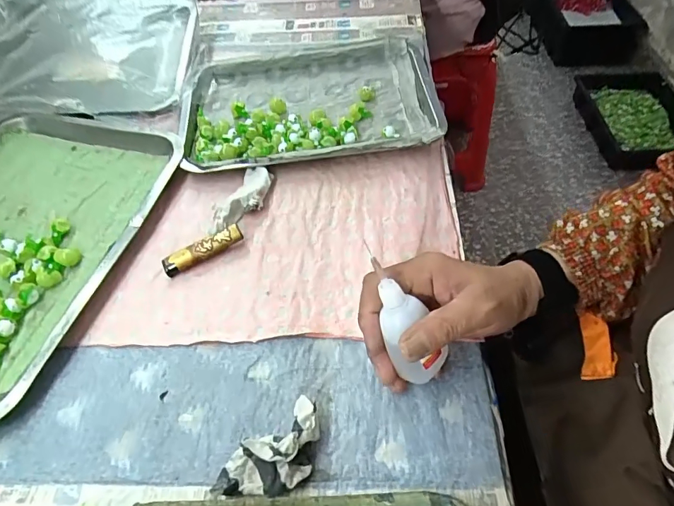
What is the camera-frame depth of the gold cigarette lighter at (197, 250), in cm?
42.8
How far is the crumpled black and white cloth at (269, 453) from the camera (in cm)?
31.4
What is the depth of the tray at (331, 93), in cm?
54.1
